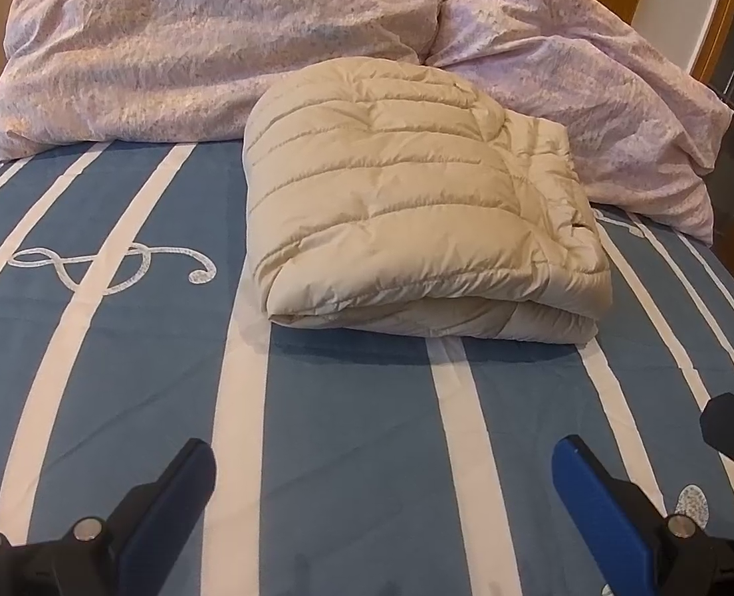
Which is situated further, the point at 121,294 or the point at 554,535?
the point at 121,294

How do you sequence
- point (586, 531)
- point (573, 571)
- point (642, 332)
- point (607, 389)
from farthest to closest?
point (642, 332), point (607, 389), point (573, 571), point (586, 531)

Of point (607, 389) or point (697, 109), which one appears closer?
point (607, 389)

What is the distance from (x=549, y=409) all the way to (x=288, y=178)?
23.6 centimetres

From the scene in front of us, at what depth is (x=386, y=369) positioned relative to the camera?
0.26 m

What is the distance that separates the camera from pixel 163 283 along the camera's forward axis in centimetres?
27.8

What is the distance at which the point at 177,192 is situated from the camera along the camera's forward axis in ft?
1.21

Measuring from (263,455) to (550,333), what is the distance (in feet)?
0.72

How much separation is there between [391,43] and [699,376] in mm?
521

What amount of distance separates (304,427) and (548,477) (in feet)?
0.49

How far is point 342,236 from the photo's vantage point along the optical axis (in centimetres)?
22.8

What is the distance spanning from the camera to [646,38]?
513 millimetres

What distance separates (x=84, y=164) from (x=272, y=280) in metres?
0.38

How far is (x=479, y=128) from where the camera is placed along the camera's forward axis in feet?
1.13

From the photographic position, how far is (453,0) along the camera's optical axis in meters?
0.44

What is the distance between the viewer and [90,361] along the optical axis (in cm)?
21.8

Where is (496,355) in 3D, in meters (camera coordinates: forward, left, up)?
(0.280, -0.093, -0.041)

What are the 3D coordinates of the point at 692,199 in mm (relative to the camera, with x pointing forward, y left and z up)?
(534, -566, 188)

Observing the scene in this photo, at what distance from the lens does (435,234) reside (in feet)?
0.74

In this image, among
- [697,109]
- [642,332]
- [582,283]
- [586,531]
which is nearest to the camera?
[586,531]

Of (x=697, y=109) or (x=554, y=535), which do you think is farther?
(x=697, y=109)

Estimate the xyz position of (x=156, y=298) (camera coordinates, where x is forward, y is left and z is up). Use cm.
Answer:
(26.6, 15.1, 0.2)

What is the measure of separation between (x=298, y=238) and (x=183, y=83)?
0.36 meters
